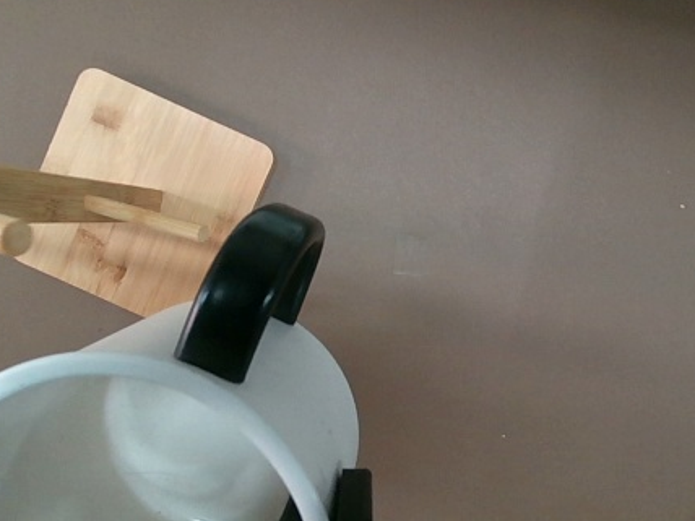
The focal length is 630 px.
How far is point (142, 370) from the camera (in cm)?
13.5
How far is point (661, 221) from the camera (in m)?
0.493
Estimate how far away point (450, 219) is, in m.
0.491
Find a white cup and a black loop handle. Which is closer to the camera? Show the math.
White cup: at (78, 463), depth ≈ 19.0 cm
Black loop handle: at (262, 270), depth ≈ 14.2 cm
Compare the depths: 14.2 < 19.0
Closer: black loop handle
